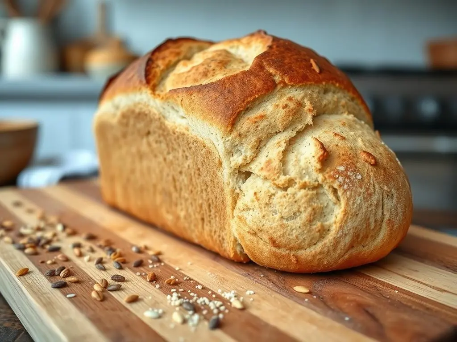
How much more remote from the camera is the spot at pixel column 111, row 179 than the loaf of bread at column 251, row 154?
1. 10.2 in 2. 4.1 in 3. 6.5 in
3

Compare the spot at pixel column 137, row 103 with the spot at pixel column 259, row 81: which one is closer to the camera?
1. the spot at pixel column 137, row 103 2. the spot at pixel column 259, row 81
2

Camera distance of the spot at pixel column 326, row 292?
1. 17.6 in 2. 29.4 in 3. 6.3 in 4. 10.6 in
1

